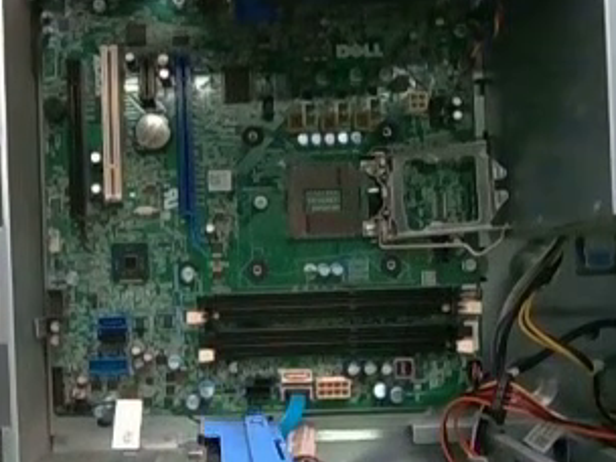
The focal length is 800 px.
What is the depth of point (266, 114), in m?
0.446
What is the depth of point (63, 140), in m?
0.453
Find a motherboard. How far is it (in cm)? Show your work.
Location: (270, 203)
Endpoints: (45, 202), (493, 195)
Span in the image = sqrt((493 - 45)^2 + (202 - 195)^2) = 448 px
Actual span ≈ 24.5 cm
Depth = focal length * actual span / span in the image = 800 * 24.5 / 448 = 43.8 cm
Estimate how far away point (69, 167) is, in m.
0.450
